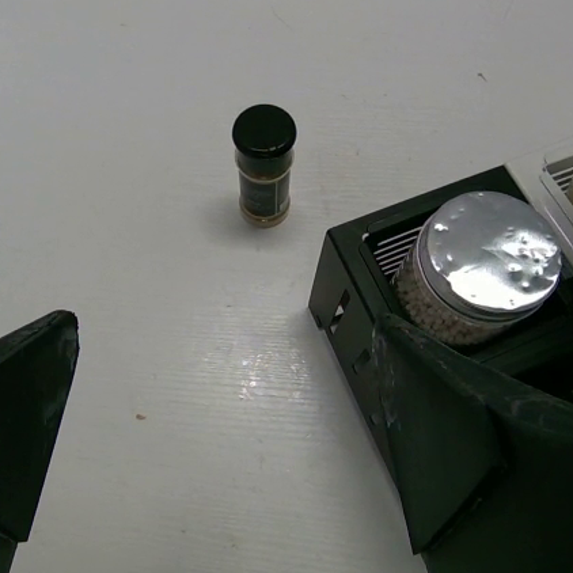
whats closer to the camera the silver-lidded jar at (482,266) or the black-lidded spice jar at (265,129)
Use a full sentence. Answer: Between the silver-lidded jar at (482,266) and the black-lidded spice jar at (265,129), the lens is nearest to the silver-lidded jar.
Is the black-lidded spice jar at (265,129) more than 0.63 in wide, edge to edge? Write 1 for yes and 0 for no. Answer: 1
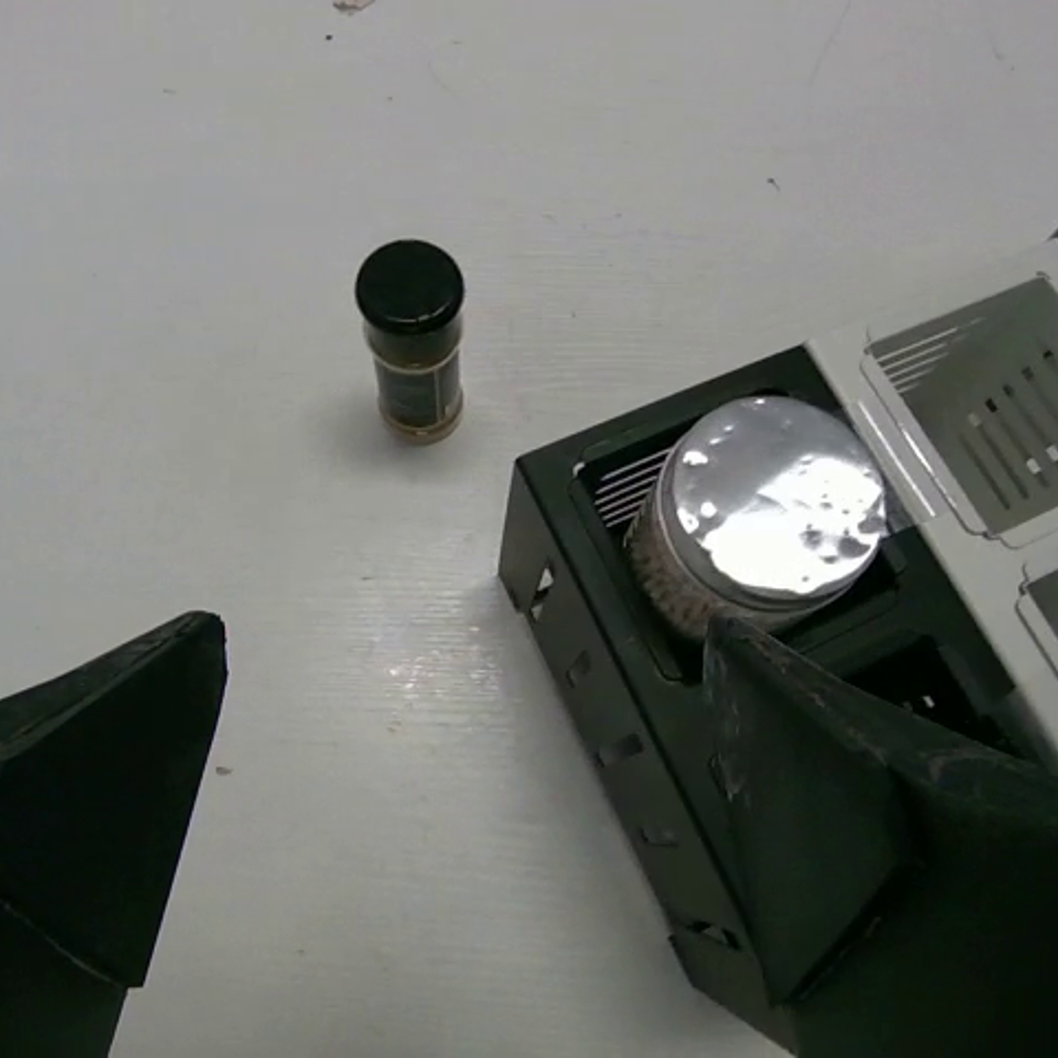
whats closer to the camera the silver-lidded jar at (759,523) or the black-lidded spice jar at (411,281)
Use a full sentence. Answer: Between the silver-lidded jar at (759,523) and the black-lidded spice jar at (411,281), the lens is nearest to the silver-lidded jar.
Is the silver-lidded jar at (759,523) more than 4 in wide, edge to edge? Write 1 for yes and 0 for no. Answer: 0
